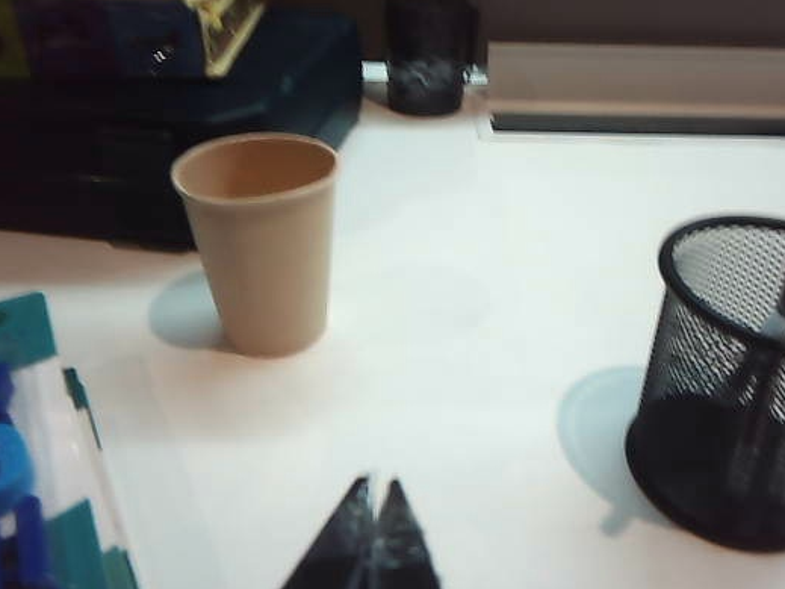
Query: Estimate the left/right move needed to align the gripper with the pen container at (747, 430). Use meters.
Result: Roughly 0.114 m right for the pen container at (747, 430).
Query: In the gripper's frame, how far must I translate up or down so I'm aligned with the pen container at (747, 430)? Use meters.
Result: The TCP, moving up or down in the gripper's frame to center on the pen container at (747, 430), needs to go 0.098 m down.
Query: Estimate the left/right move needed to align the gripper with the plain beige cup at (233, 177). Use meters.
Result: Roughly 0.100 m left for the plain beige cup at (233, 177).
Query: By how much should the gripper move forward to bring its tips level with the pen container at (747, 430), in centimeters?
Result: Looks like 11.3 cm.
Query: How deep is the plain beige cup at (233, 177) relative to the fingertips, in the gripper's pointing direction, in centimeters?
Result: 25.4 cm along the approach axis.
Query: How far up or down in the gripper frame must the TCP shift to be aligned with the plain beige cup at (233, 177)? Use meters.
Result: The gripper's vertical error to the plain beige cup at (233, 177), expressed in its own frame, is 0.066 m down.
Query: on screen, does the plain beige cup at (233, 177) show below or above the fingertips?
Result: In the image, the plain beige cup at (233, 177) is above the fingertips.
